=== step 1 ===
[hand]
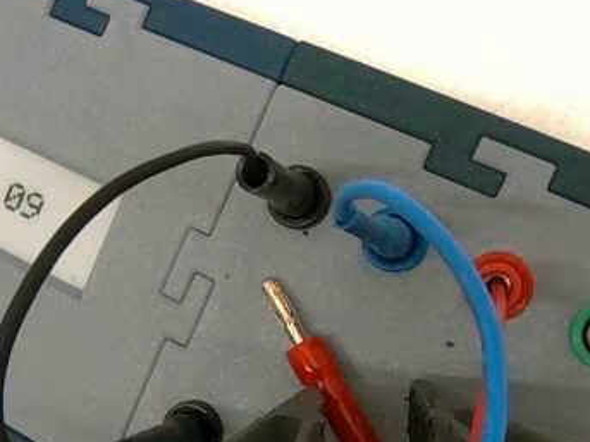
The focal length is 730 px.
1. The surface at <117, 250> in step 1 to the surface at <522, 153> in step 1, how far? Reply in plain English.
My estimate is 0.092 meters.
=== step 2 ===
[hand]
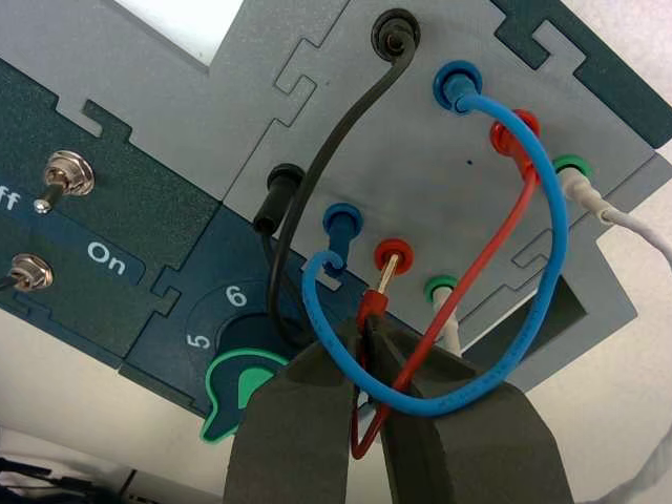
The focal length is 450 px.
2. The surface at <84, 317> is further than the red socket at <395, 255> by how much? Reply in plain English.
Just about 0.036 meters.
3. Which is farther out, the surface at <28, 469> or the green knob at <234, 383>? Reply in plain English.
The surface at <28, 469> is further.
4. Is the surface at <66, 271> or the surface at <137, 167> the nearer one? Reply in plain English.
It's the surface at <137, 167>.
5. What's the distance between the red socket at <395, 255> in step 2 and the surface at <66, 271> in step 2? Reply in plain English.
The distance is about 0.132 meters.
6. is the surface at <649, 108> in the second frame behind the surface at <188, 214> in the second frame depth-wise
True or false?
false
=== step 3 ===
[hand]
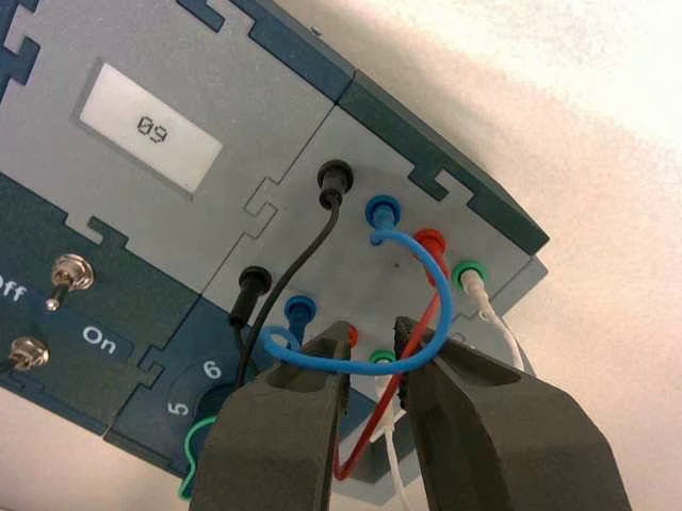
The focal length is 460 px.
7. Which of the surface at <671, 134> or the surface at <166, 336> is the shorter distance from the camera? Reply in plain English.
The surface at <166, 336> is closer to the camera.
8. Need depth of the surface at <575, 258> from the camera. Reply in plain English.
About 0.275 meters.
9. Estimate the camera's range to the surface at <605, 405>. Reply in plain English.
It's about 0.325 meters away.
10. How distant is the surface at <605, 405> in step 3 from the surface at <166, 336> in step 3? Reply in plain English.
I'd say 0.305 meters.
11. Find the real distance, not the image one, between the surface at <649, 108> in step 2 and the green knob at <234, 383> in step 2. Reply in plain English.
It comes to 0.166 meters.
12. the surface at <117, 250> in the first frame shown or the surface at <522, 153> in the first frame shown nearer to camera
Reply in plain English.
I'd say the surface at <522, 153> in the first frame shown.
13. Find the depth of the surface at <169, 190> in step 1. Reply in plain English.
Approximately 0.169 meters.
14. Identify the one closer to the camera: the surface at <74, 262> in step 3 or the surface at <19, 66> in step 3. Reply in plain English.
The surface at <19, 66> in step 3, by the look of it.
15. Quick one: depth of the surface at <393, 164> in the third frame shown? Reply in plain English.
Maybe 0.169 meters.
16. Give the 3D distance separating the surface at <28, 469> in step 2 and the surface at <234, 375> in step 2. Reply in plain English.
roughly 0.448 meters
